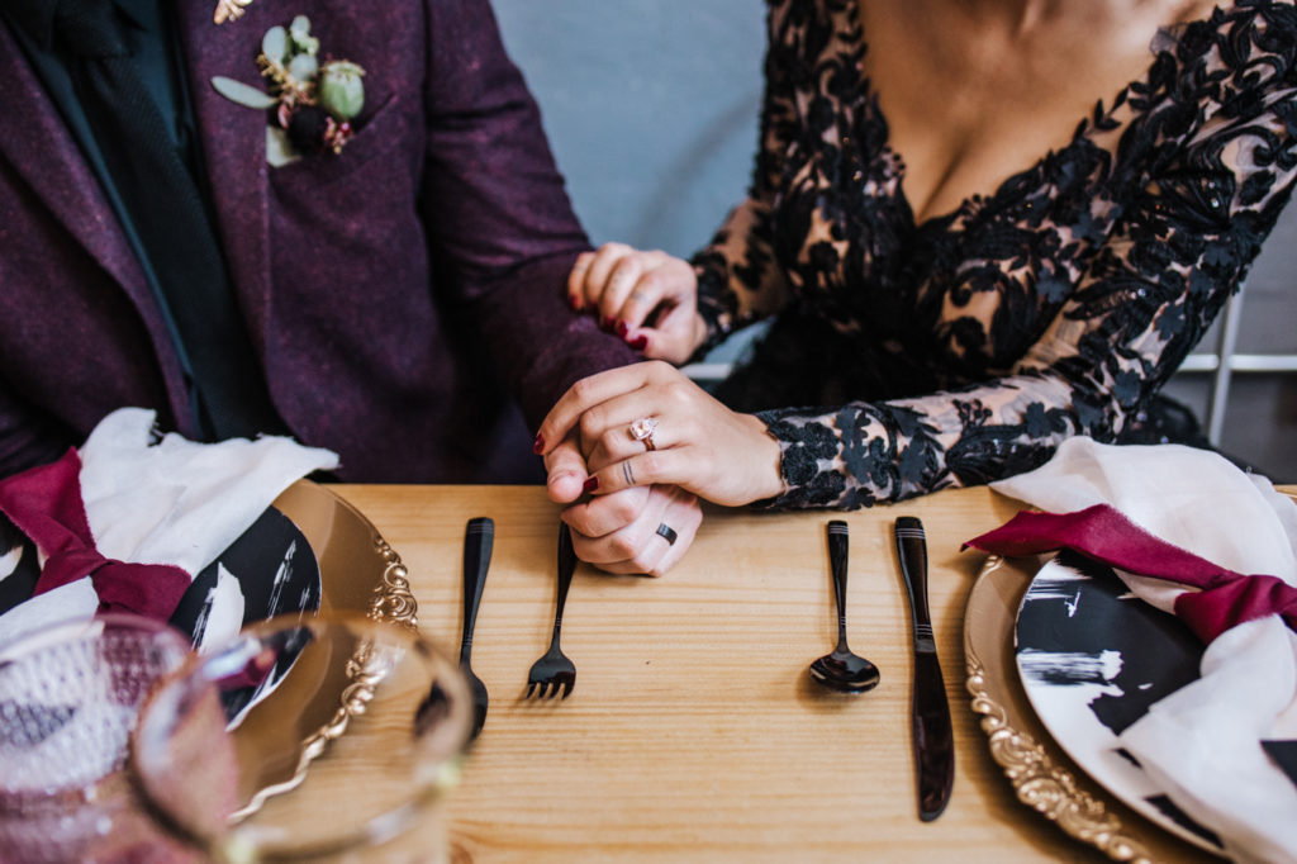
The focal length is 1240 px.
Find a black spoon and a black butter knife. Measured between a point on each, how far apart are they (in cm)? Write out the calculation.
Black spoon: at (842, 655), depth ≈ 72.1 cm
Black butter knife: at (926, 680), depth ≈ 70.1 cm
Gap in the image plane ≈ 4.6 cm
Depth gap = 72.1 − 70.1 = 2.0 cm
Straight-line distance = √(gap in the image plane² + depth gap²) = √(4.6² + 2.0²) = 5.0 cm
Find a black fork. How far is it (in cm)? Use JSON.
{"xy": [554, 658], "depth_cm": 72.6}
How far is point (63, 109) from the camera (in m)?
0.995
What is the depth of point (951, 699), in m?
0.699
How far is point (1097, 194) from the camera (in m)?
1.071
